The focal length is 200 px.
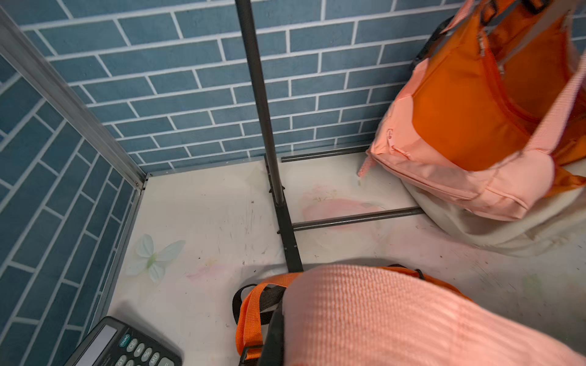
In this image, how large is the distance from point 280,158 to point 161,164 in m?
0.299

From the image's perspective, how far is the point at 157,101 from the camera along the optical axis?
0.409 m

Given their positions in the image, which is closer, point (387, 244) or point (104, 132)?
point (387, 244)

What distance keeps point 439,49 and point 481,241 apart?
29.7 centimetres

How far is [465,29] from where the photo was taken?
29.8 centimetres

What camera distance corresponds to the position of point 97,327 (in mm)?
322

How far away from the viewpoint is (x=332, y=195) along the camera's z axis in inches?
18.31

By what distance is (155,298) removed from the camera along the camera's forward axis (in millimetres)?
365

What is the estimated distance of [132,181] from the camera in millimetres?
526

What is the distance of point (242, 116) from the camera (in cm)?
45.6

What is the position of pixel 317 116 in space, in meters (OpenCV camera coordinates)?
(0.075, -0.179, 0.492)

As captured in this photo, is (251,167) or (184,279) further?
(251,167)

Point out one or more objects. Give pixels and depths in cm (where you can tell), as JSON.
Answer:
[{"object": "calculator", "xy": [127, 345], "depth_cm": 31.5}, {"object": "strap", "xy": [396, 317]}]

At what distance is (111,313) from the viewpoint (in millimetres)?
358

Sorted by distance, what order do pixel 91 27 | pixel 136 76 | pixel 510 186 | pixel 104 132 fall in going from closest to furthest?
pixel 510 186
pixel 91 27
pixel 136 76
pixel 104 132

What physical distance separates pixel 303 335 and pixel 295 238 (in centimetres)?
34.0

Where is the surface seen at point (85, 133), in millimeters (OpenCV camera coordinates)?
(-413, -121, 423)

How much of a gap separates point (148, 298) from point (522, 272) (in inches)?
26.09
